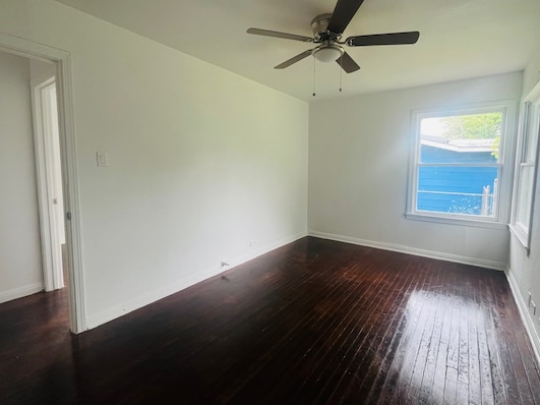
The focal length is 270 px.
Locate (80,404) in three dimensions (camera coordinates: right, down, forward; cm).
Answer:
(-108, 115, 165)

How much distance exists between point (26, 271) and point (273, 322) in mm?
2642

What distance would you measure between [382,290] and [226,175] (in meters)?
2.30

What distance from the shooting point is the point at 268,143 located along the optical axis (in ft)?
13.6

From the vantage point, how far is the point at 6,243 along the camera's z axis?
2.81 m

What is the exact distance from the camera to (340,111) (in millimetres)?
4659

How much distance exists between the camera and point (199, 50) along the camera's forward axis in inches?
108

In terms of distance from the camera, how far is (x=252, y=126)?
381 cm

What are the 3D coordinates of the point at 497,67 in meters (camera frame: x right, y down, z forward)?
(2.71, -1.60, 3.05)

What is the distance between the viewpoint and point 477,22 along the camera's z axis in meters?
2.07

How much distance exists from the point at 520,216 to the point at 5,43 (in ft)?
16.5

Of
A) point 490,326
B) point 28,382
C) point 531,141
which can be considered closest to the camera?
point 28,382

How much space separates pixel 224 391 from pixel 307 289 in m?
1.52

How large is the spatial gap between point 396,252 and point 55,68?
4.63m

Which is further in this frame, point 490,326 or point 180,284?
point 180,284

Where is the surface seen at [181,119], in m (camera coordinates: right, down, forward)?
(-0.94, -0.89, 2.89)

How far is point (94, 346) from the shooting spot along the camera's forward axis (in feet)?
7.07

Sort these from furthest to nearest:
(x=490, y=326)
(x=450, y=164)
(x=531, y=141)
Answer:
(x=450, y=164) > (x=531, y=141) > (x=490, y=326)

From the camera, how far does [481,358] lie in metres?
1.95

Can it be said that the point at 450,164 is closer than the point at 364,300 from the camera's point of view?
No

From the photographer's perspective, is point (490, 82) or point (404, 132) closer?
point (490, 82)

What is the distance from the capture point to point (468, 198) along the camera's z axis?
12.3 ft

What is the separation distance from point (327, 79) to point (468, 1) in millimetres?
1862
